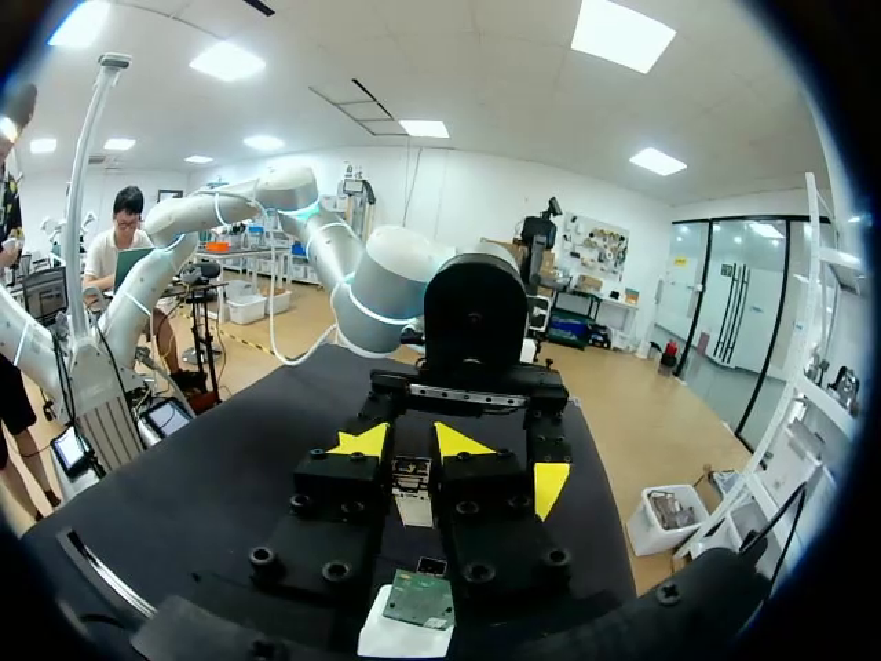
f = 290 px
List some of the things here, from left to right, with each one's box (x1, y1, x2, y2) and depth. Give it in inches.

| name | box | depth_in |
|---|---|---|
| white plastic bin | [229, 295, 266, 325] | 102.3 |
| white plastic bin | [266, 291, 292, 315] | 121.9 |
| white plastic bin | [289, 264, 307, 281] | 179.3 |

